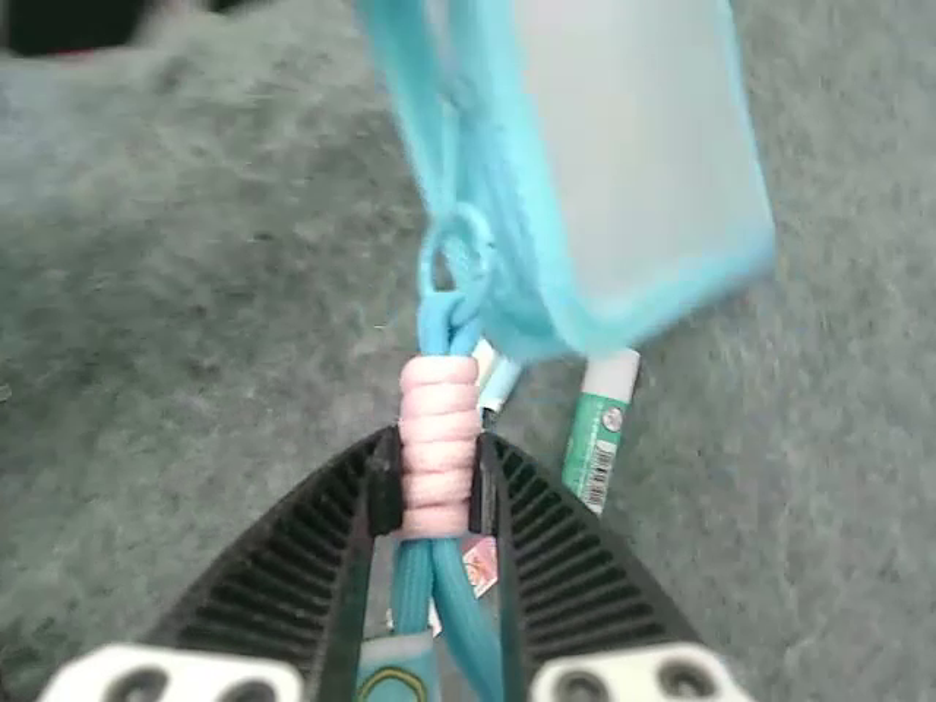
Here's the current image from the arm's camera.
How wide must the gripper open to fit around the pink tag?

0.6 in.

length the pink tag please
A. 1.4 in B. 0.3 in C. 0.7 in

A. 1.4 in

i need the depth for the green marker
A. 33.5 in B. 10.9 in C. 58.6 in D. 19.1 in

B. 10.9 in

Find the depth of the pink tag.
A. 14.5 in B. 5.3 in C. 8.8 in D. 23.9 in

B. 5.3 in

